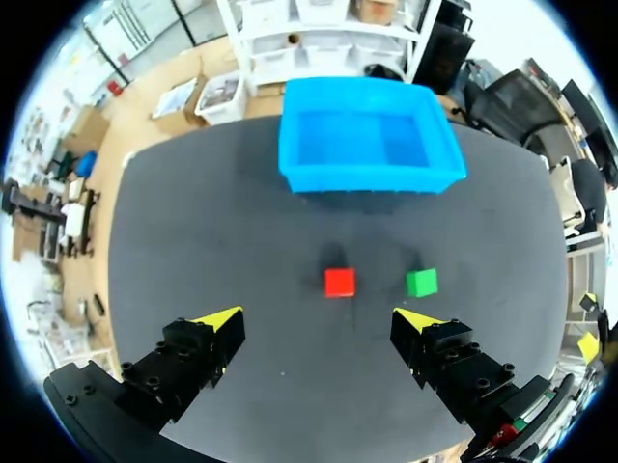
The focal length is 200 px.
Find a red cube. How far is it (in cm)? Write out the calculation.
Location: (338, 279)
Opposite edges: (325, 283), (354, 283)
Apparent span = 354 - 325 = 29 px
Physical span ≈ 3.2 cm
Distance from the camera = focal length · physical span / apparent span = 200 · 3.2 / 29 = 22.1 cm
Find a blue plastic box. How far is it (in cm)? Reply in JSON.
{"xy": [354, 134], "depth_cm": 28.4}
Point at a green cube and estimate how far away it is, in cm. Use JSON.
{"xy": [421, 284], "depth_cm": 21.6}
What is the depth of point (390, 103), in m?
0.268
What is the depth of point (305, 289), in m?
0.245
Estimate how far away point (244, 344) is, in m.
0.231
